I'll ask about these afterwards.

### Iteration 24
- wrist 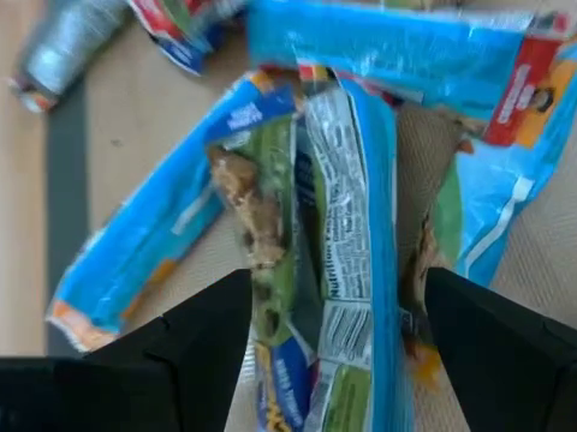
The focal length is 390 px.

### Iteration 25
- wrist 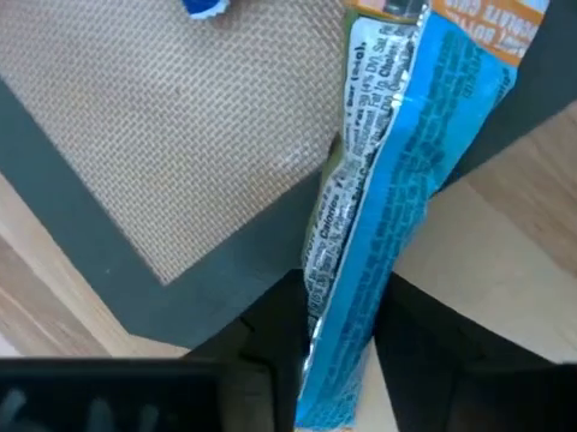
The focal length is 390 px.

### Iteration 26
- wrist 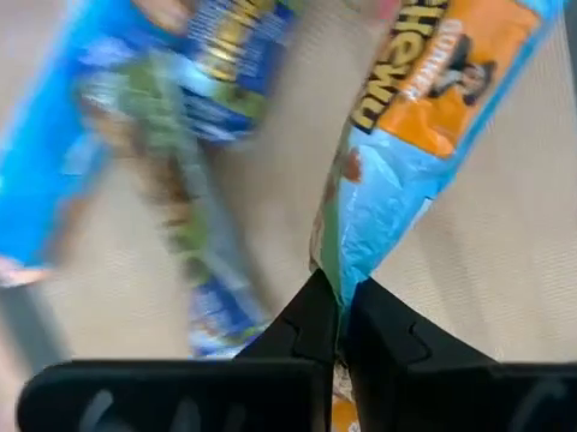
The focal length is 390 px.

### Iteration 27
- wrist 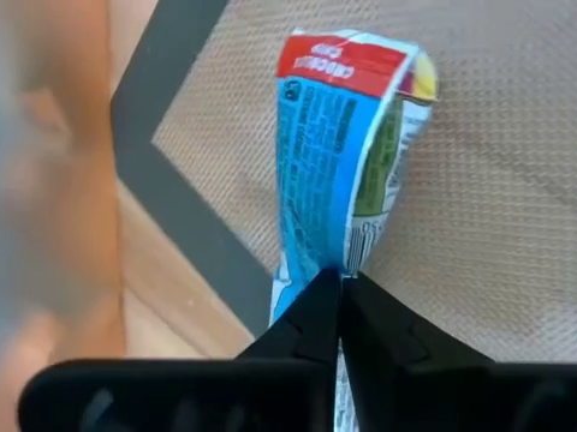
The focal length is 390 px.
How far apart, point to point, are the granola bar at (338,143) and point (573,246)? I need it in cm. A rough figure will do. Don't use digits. six centimetres
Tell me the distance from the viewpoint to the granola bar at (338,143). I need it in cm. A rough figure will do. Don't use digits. nine centimetres
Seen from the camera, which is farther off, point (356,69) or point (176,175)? point (176,175)
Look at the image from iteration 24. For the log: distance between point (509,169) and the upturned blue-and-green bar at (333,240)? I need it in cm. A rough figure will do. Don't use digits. seven centimetres
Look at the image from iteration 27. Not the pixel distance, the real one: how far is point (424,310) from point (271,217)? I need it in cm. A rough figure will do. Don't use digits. six centimetres
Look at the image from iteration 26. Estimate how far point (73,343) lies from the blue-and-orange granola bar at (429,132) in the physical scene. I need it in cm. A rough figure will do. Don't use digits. nineteen centimetres
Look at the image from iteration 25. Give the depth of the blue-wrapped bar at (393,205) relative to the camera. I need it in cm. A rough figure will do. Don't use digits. eight centimetres
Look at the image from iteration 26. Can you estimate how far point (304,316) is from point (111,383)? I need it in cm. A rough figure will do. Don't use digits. four centimetres
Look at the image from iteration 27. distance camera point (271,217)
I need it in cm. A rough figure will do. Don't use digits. thirteen centimetres
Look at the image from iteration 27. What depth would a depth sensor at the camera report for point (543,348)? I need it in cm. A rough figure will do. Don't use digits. ten centimetres
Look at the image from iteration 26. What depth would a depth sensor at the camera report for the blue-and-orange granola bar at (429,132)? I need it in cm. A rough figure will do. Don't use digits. eight centimetres
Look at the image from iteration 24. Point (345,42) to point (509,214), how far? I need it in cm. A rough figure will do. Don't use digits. nine centimetres
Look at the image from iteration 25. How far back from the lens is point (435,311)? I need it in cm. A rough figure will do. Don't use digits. eight centimetres
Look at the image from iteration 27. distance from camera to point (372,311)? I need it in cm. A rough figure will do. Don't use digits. eight centimetres
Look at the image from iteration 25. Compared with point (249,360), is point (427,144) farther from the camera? yes
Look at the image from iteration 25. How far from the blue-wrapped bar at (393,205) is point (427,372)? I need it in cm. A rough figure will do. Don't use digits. three centimetres
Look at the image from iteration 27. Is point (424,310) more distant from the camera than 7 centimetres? yes
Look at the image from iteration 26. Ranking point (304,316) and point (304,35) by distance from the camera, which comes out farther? point (304,35)
